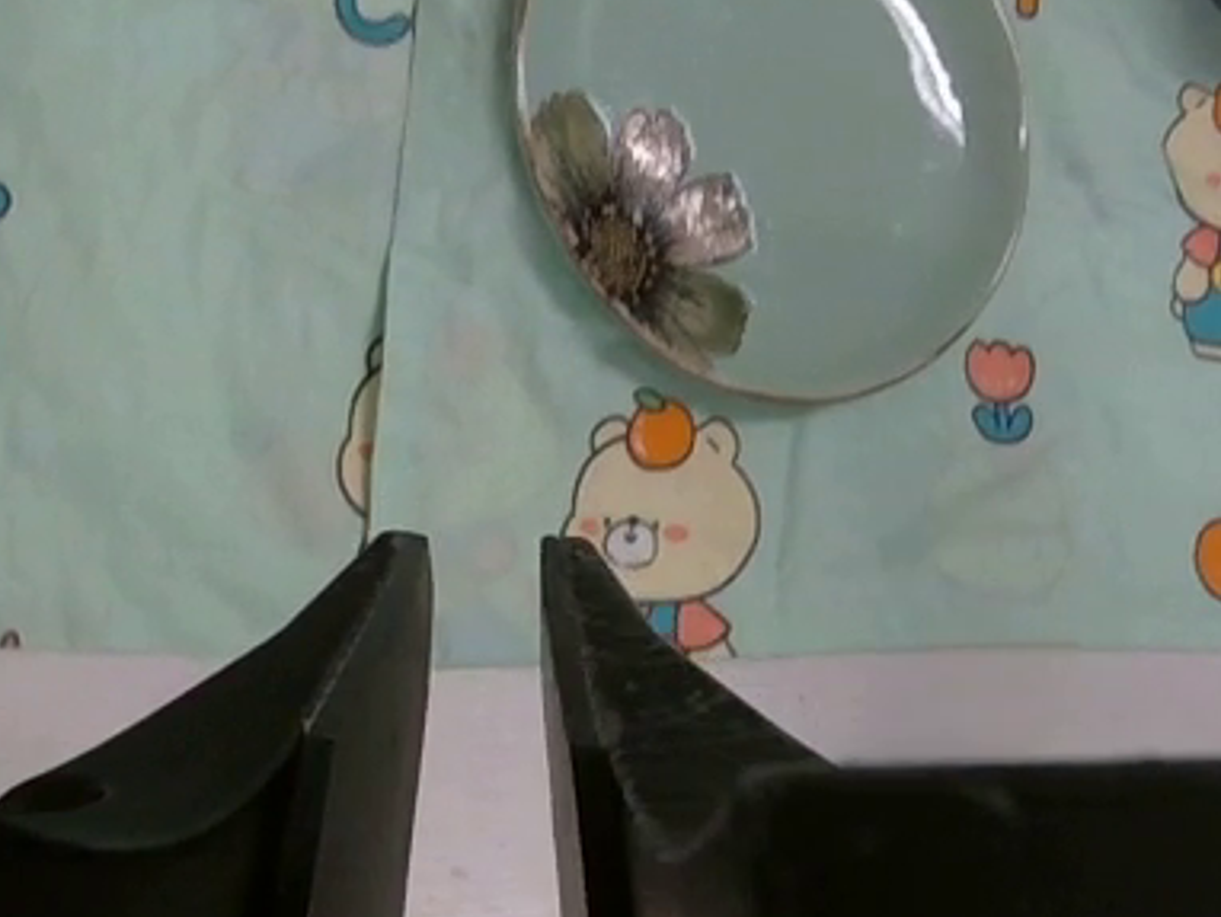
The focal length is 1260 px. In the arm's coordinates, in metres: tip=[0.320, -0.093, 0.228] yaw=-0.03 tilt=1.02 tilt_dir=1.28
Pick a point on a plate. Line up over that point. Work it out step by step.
Plate: pixel (778, 123)
Going straight down, the gripper lands at: (209, 534)
Error right in the image ≈ 0.186 m
Error up in the image ≈ 0.137 m
Image right, in the arm's axes = (cos(yaw), sin(yaw)) = (cos(-0.03), sin(-0.03)) = (1.000, -0.030)
Image up, in the arm's axes = (-sin(yaw), cos(yaw)) = (0.030, 1.000)
Move = error right × image right + error up × image up = 0.186 × (1.000, -0.030) + 0.137 × (0.030, 1.000) = (0.190, 0.131) m
New position = tip + move = (0.320, -0.093) + (0.190, 0.131) = (0.510, 0.038) m
Distance to move = √(0.190² + 0.131²) = 0.231 m
Already lined up (within 0.02 m)? 0.231 ≥ 0.02, so no
